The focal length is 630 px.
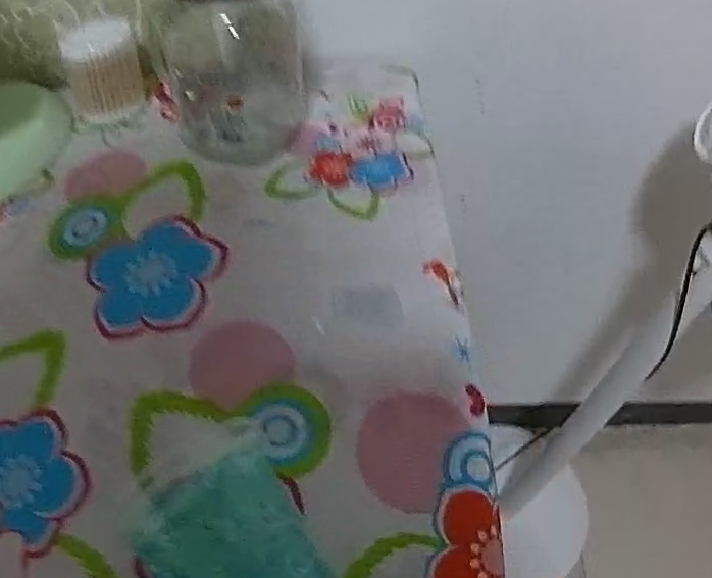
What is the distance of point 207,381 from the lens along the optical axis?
1.048ft

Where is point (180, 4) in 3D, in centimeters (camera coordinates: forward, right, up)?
(34.4, -9.8, 17.7)

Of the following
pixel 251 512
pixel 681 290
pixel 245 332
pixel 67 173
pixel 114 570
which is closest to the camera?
pixel 251 512

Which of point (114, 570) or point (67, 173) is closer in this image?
point (114, 570)

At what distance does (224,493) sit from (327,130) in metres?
0.312

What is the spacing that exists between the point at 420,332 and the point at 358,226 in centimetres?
8.7

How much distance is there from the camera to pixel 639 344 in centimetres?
63.3

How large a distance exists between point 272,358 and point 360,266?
3.24 inches

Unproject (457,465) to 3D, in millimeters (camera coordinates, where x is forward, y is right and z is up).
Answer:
(299, 52, -85)

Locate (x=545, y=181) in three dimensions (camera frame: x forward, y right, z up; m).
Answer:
(0.653, 0.205, 0.120)

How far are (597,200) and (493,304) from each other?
208 millimetres

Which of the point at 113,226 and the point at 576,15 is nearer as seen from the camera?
the point at 113,226

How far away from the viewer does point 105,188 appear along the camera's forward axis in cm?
41.4

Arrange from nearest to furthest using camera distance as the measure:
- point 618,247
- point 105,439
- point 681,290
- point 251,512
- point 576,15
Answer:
point 251,512, point 105,439, point 576,15, point 681,290, point 618,247

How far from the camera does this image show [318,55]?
527 mm

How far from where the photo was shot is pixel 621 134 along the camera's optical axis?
602 millimetres

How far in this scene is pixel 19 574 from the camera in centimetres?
24.4

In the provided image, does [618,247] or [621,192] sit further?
[618,247]

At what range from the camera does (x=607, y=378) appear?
694 millimetres

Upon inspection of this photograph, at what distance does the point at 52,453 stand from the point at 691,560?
1141mm

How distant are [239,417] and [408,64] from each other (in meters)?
0.371

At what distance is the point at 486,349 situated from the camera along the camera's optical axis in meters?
0.892

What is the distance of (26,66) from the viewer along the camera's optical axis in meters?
0.489
